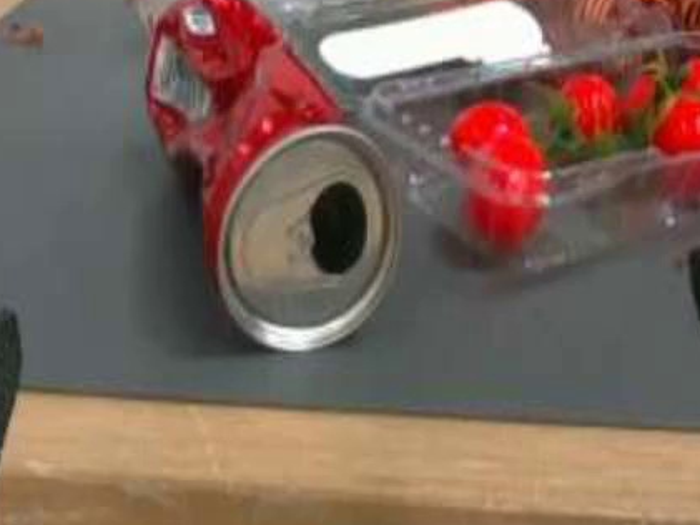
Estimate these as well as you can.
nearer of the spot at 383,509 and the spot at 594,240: the spot at 383,509
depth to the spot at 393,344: 24.3 centimeters
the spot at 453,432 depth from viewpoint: 21.4 centimeters
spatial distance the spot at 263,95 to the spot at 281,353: 5.6 centimeters
